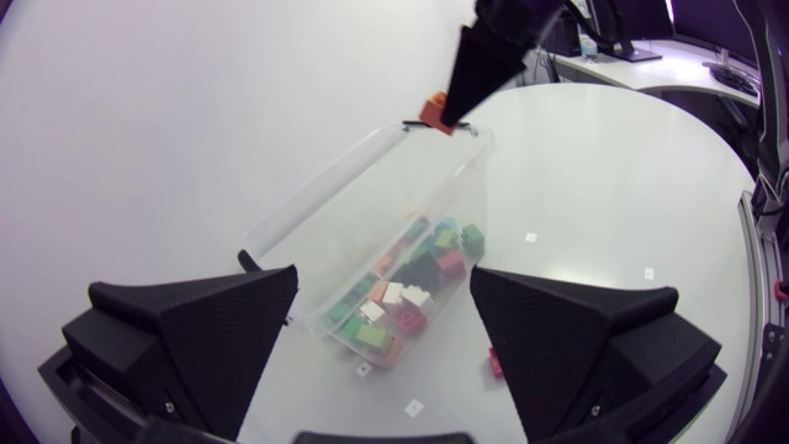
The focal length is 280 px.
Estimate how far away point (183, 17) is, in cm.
34.2
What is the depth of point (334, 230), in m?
0.37
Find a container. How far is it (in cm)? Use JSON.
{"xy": [376, 228], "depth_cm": 42.1}
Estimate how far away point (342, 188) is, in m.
0.38
